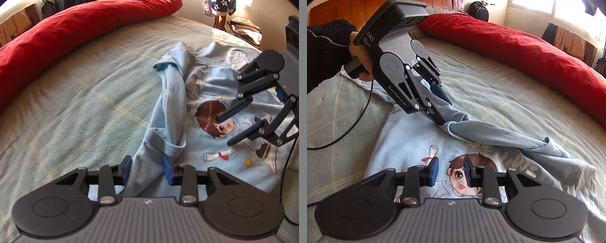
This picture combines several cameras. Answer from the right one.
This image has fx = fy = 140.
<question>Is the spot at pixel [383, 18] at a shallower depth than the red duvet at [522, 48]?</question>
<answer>Yes</answer>
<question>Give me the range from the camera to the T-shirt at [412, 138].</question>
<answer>203 mm</answer>
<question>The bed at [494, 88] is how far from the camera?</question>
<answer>357 mm</answer>
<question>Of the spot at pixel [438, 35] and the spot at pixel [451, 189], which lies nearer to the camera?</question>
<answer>The spot at pixel [451, 189]</answer>
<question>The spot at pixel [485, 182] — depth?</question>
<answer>73 mm</answer>
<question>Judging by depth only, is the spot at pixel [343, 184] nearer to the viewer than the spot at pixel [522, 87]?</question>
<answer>Yes</answer>
